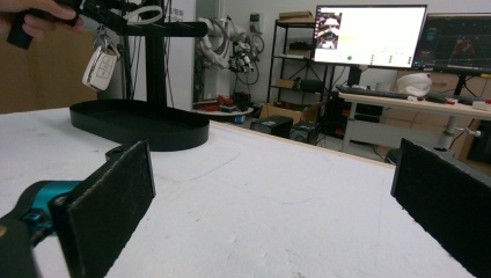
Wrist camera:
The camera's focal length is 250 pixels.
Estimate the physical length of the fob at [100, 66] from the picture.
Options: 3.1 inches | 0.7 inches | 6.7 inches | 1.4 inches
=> 3.1 inches
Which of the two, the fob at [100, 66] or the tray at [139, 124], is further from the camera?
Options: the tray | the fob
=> the tray
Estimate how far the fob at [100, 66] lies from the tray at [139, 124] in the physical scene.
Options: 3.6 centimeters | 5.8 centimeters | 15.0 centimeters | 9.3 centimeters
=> 15.0 centimeters
